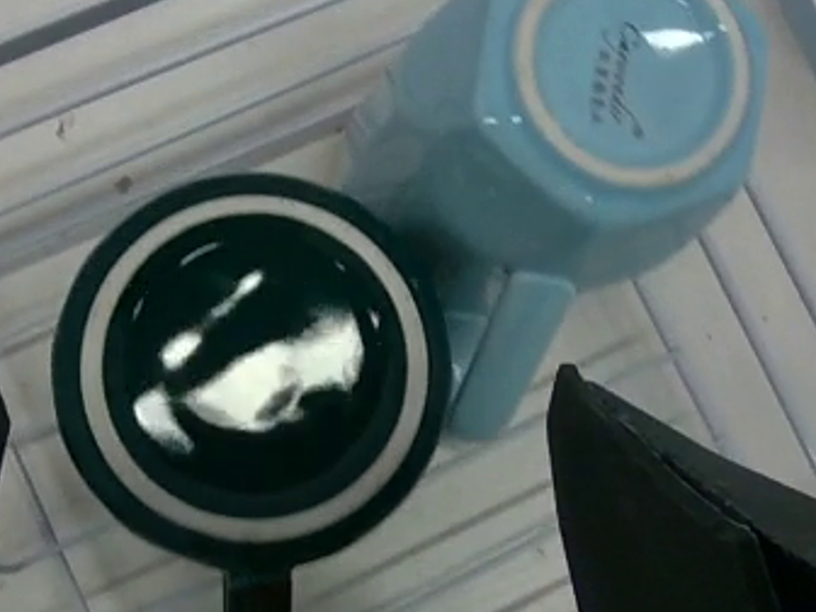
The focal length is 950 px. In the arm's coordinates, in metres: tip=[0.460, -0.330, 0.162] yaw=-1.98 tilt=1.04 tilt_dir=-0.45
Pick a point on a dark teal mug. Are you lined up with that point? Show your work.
Dark teal mug: pixel (251, 358)
Going straight down, the gripper lands at: (260, 454)
Gap right in the picture ≈ -0.002 m
Gap up in the picture ≈ 0.019 m
Picture right, in the arm's axes = (cos(yaw), sin(yaw)) = (cos(-1.98), sin(-1.98)) = (-0.398, -0.917)
Picture up, in the arm's axes = (-sin(yaw), cos(yaw)) = (0.917, -0.398)
Move = gap right × picture right + gap up × picture up = -0.002 × (-0.398, -0.917) + 0.019 × (0.917, -0.398) = (0.018, -0.006) m
Goal = tip + move = (0.460, -0.330) + (0.018, -0.006) = (0.478, -0.336) m
Length of the move = √(0.018² + (-0.006)²) = 0.019 m
Lined up (within 0.02 m)? 0.019 < 0.02, so yes
